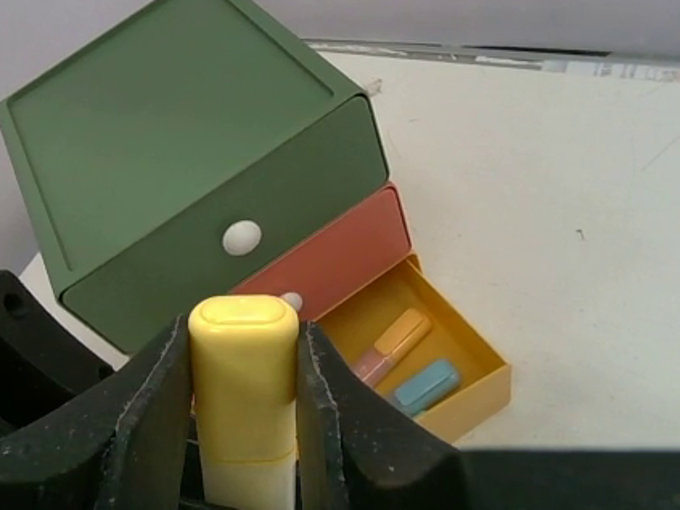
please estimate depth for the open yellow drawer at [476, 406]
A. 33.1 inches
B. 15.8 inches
B. 15.8 inches
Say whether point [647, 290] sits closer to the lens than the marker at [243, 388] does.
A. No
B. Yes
A. No
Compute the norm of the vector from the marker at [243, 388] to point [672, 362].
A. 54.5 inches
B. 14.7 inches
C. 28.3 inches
B. 14.7 inches
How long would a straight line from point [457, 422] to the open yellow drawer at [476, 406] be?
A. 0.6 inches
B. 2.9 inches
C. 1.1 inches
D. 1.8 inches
A. 0.6 inches
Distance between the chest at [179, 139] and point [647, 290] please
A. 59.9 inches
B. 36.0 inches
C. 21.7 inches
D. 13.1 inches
D. 13.1 inches
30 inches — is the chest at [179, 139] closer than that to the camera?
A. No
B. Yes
B. Yes
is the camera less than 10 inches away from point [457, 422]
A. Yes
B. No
B. No
